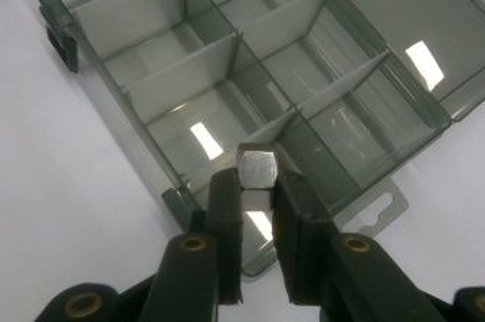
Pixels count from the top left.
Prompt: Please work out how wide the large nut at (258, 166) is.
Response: 11 millimetres

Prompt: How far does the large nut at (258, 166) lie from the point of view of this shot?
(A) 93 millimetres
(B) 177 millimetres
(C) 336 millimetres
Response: A

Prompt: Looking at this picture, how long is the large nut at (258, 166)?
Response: 21 millimetres

